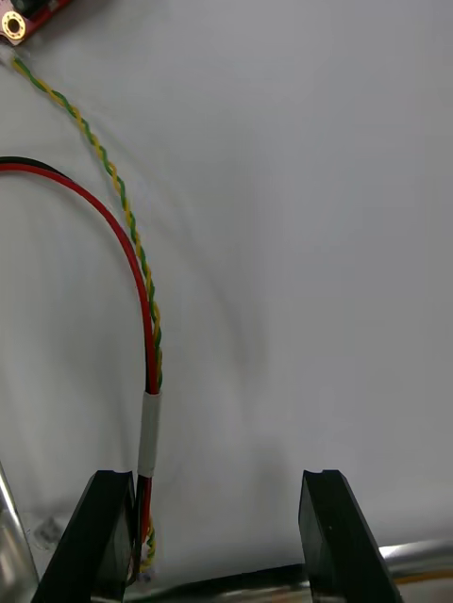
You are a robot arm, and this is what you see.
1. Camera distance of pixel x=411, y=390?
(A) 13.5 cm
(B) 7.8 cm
(A) 13.5 cm
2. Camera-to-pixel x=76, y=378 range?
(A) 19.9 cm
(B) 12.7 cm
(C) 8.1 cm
(B) 12.7 cm
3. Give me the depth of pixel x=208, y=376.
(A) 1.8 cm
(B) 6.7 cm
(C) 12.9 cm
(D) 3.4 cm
(C) 12.9 cm
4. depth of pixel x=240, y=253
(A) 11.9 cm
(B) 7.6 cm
(A) 11.9 cm
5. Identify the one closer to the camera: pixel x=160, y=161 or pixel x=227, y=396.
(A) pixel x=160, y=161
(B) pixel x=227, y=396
(A) pixel x=160, y=161
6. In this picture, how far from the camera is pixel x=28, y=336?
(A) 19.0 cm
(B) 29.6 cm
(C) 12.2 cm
(C) 12.2 cm
